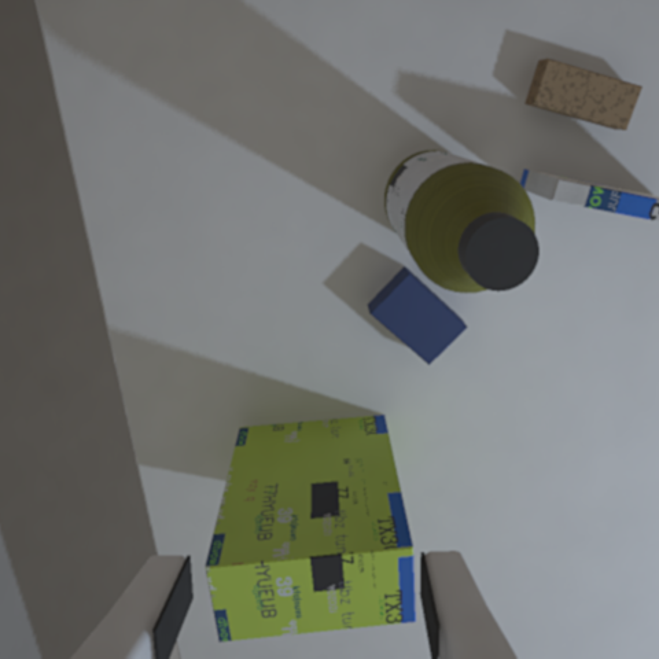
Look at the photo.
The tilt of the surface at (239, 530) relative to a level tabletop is 90°.
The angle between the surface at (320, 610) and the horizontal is 0°.
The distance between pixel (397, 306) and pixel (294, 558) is 167 millimeters.
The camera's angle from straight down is 20°.
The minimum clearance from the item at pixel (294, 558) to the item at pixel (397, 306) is 55 millimeters.
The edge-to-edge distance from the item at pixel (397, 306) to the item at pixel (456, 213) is 16 millimeters.
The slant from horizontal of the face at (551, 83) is 0°.
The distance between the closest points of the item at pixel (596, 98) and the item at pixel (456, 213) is 50 millimeters.
